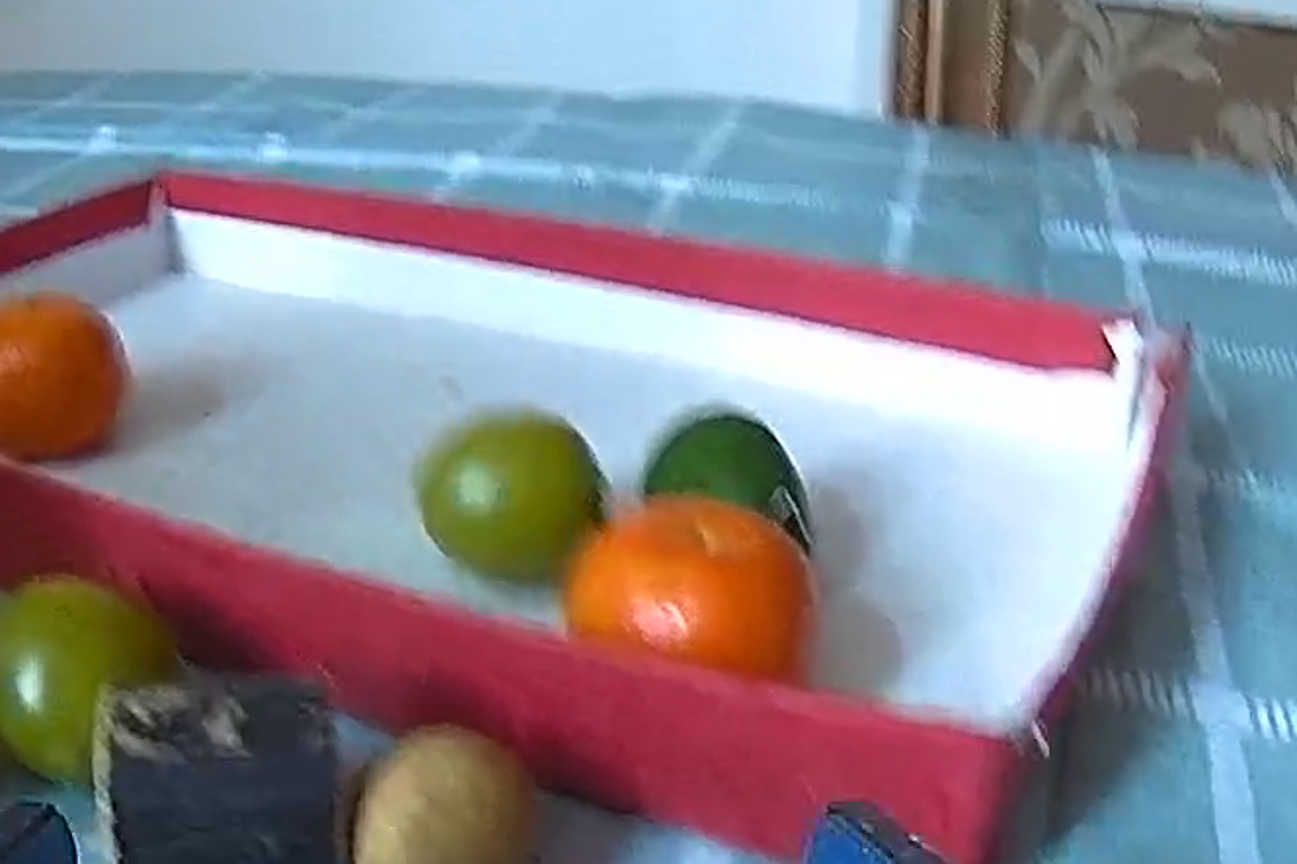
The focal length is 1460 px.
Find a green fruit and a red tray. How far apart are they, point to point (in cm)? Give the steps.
Green fruit: pixel (506, 486), depth ≈ 27.5 cm
Red tray: pixel (982, 441), depth ≈ 34.7 cm
Gap across the image ≈ 12.3 cm
Depth gap = 34.7 - 27.5 = 7.2 cm
Total distance = sqrt(gap across the image^2 + depth gap^2) = sqrt(12.3^2 + 7.2^2) = 14.3 cm
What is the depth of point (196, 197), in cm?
47.1
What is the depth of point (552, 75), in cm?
98.9
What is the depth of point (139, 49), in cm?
100.6
